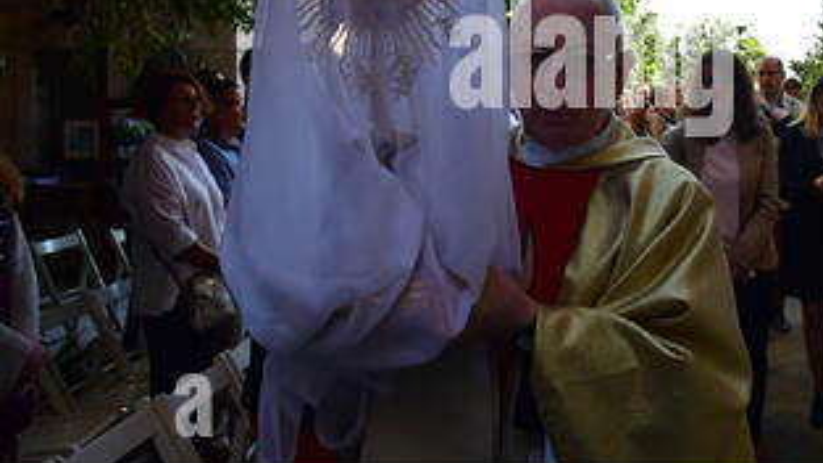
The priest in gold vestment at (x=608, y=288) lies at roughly 2.28 m from the camera.
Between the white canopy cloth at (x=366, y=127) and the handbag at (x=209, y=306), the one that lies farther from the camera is the handbag.
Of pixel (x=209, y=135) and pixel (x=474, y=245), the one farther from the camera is pixel (x=209, y=135).
